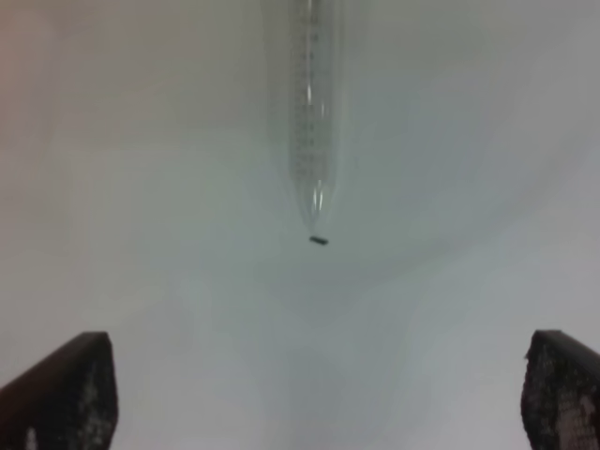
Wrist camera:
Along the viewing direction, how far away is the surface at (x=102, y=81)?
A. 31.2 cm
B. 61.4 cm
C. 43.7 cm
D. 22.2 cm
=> D
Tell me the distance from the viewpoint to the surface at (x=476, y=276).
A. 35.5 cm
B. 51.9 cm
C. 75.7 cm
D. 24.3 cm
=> D
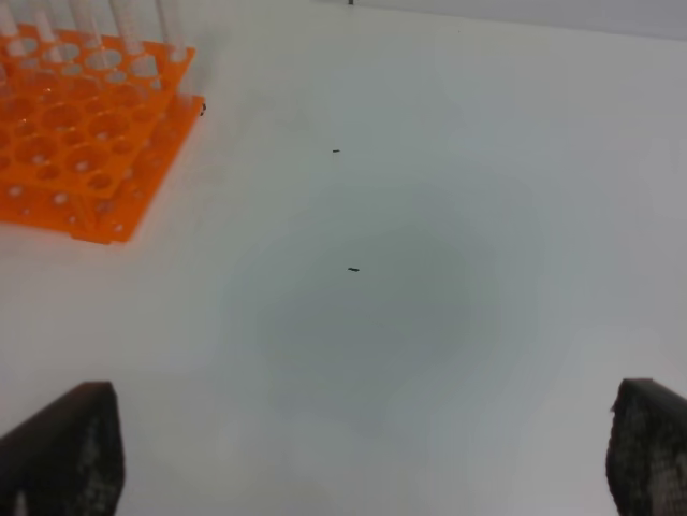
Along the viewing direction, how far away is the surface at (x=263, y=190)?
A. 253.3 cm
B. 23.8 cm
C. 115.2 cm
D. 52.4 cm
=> D
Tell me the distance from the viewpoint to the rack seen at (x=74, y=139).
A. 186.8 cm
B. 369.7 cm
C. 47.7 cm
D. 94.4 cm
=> C
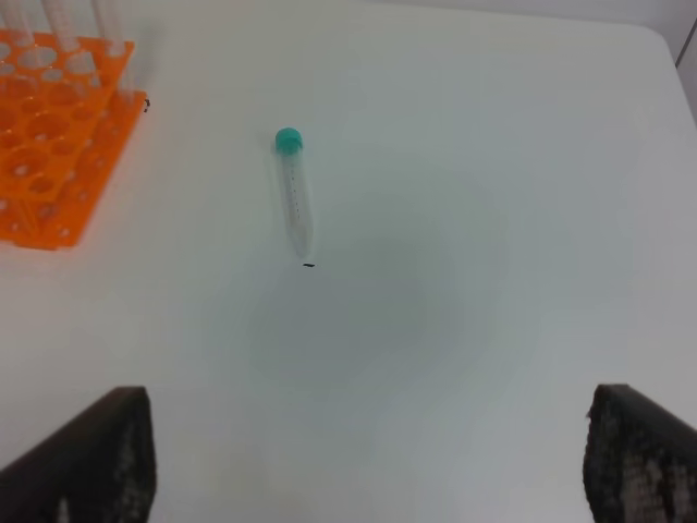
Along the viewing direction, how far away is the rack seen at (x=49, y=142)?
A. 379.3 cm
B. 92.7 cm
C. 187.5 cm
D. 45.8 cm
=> D
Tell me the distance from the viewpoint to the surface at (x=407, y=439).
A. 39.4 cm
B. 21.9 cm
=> A
